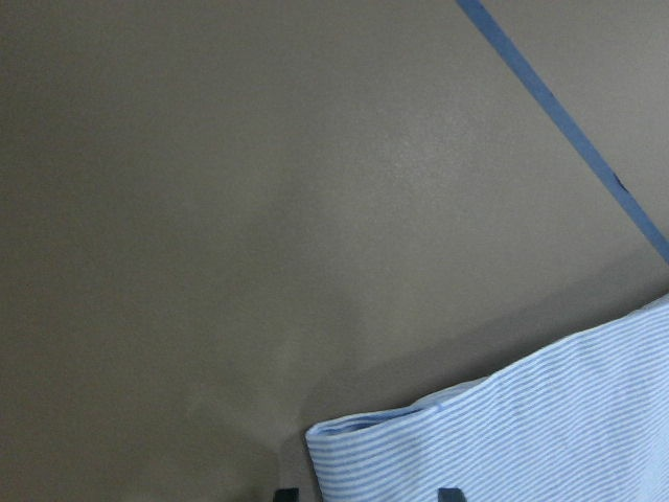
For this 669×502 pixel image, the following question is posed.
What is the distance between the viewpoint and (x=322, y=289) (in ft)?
0.54

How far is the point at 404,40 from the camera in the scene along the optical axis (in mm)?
183

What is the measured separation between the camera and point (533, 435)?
0.643 ft

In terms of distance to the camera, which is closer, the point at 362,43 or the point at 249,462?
the point at 249,462

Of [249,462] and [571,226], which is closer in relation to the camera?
[249,462]

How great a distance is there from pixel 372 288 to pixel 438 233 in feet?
0.12

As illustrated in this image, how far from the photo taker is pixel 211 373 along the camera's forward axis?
147 millimetres

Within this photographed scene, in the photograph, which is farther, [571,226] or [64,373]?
[571,226]

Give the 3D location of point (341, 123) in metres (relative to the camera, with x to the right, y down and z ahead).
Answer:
(0.002, -0.045, 0.170)

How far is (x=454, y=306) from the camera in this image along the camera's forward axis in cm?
19.3

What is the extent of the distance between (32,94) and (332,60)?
3.64 inches

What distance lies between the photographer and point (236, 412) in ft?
0.49

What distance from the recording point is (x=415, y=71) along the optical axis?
0.19 m

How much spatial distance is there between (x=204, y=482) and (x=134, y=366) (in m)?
0.04

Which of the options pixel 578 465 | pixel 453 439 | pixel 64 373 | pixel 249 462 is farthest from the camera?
pixel 578 465

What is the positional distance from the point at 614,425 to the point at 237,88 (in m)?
0.22

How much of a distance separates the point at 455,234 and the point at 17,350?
150mm

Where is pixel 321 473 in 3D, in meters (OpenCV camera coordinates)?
(-0.004, 0.070, 0.156)

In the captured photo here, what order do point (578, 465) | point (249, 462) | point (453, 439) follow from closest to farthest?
point (249, 462) → point (453, 439) → point (578, 465)

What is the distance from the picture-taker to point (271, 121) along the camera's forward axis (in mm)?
158

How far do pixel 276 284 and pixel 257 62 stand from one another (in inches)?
2.82

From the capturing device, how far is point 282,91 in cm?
16.0

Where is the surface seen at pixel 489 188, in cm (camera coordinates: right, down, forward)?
(6.5, -2.7, 20.3)
